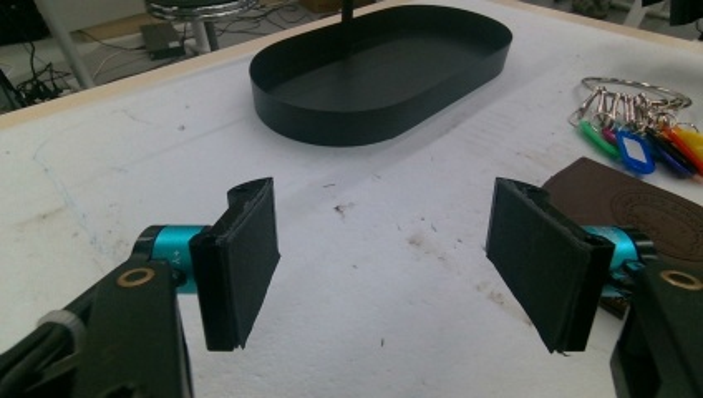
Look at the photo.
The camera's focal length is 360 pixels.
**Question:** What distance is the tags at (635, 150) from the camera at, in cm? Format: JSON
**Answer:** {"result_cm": 26.5}

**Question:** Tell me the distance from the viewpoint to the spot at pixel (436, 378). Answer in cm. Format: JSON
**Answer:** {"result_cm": 15.2}

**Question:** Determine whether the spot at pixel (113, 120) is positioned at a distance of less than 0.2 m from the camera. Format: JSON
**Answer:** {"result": false}

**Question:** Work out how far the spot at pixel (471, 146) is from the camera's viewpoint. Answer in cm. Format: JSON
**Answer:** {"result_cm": 27.7}

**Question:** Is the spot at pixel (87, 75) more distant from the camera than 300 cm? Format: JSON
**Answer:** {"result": false}

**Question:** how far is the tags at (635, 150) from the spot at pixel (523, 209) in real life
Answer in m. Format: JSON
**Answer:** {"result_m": 0.246}

